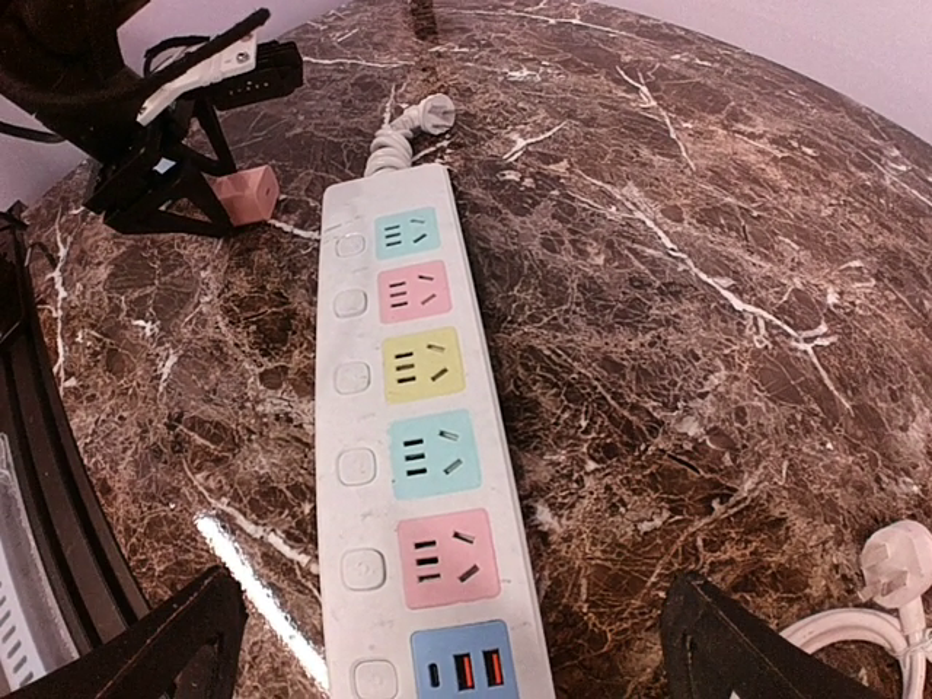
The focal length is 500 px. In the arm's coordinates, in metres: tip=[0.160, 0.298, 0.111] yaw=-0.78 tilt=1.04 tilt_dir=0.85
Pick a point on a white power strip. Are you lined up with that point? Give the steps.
White power strip: at (431, 615)
Where the gripper would land if it went straight down: (478, 622)
Gap right in the picture ≈ -0.016 m
Gap up in the picture ≈ 0.002 m
Picture right, in the arm's axes = (cos(yaw), sin(yaw)) = (cos(-0.78), sin(-0.78)) = (0.711, -0.703)
Picture up, in the arm's axes = (-sin(yaw), cos(yaw)) = (0.703, 0.711)
Move = gap right * picture right + gap up * picture up = -0.016 * (0.711, -0.703) + 0.002 * (0.703, 0.711) = (-0.010, 0.013) m
New position = tip + move = (0.160, 0.298) + (-0.010, 0.013) = (0.150, 0.311) m
Length of the move = sqrt((-0.010)^2 + 0.013^2) = 0.016 m
Lined up (within 0.02 m)? 0.016 < 0.02, so yes
